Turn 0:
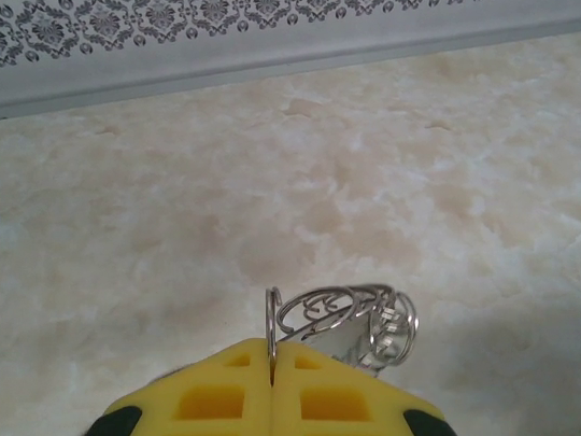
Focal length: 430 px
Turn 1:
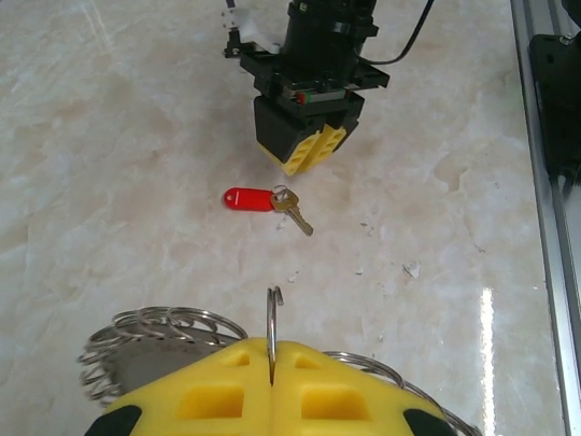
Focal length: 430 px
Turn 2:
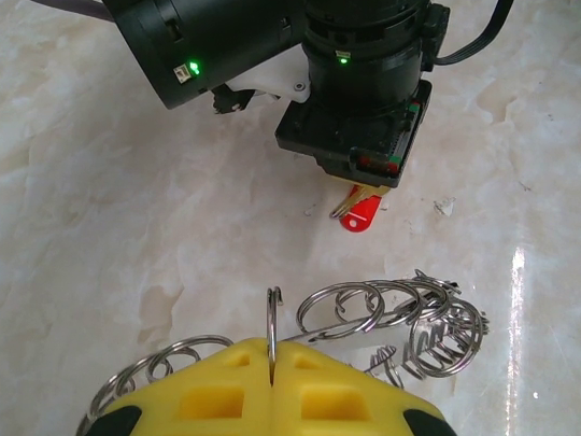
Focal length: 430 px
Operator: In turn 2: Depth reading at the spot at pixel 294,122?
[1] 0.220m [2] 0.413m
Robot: [1] 0.220m
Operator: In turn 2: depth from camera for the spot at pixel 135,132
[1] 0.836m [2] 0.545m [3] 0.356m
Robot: [3] 0.356m
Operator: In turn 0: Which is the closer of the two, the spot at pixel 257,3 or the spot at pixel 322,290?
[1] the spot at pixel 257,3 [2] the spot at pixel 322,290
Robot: [2] the spot at pixel 322,290
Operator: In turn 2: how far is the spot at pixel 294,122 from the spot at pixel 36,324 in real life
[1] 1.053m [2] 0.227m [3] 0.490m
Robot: [2] 0.227m
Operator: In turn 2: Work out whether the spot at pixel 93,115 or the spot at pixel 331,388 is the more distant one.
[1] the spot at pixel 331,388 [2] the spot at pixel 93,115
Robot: [2] the spot at pixel 93,115
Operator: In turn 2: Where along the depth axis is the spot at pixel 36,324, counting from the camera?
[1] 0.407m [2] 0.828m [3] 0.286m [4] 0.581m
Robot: [3] 0.286m
